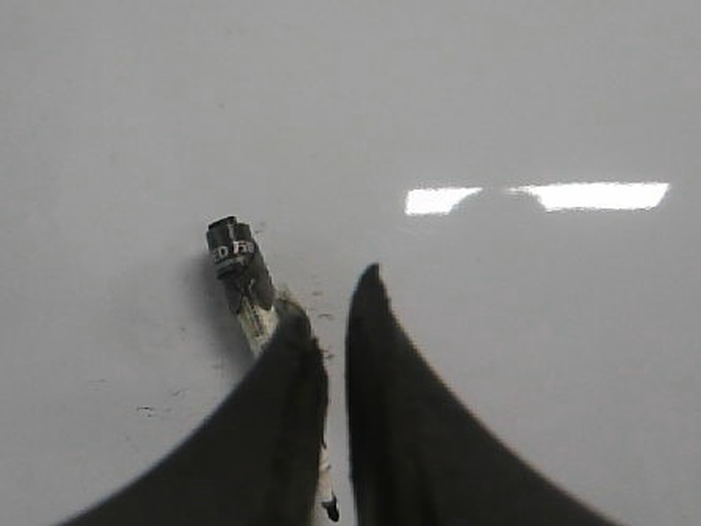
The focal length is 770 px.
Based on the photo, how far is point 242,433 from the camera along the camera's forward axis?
85mm

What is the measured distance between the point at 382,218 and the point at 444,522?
0.297 metres

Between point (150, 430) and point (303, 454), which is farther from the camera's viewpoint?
point (150, 430)

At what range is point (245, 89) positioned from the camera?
0.359 m

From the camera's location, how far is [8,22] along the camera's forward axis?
1.170ft

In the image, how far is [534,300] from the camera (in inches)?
14.29

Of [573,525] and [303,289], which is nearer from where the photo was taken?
[573,525]

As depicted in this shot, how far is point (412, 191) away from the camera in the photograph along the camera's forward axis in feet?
1.185

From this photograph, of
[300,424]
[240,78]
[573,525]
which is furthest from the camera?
[240,78]

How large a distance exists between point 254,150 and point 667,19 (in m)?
0.201

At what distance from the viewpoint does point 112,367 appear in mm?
364

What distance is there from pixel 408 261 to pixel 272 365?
26.1 centimetres

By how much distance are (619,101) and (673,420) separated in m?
0.147

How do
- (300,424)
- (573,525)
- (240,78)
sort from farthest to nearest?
1. (240,78)
2. (300,424)
3. (573,525)

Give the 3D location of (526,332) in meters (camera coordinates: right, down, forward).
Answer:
(0.081, 0.032, 0.363)

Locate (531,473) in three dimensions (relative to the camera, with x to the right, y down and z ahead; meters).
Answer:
(0.018, 0.020, 0.078)

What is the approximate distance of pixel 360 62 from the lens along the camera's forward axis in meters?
0.359

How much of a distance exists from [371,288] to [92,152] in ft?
0.876

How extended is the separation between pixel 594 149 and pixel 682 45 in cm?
6.3

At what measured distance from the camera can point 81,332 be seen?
14.29 inches

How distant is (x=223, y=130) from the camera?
1.179 feet

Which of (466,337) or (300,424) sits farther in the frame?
(466,337)

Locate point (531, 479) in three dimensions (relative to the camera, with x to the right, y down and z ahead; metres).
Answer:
(0.017, 0.020, 0.077)
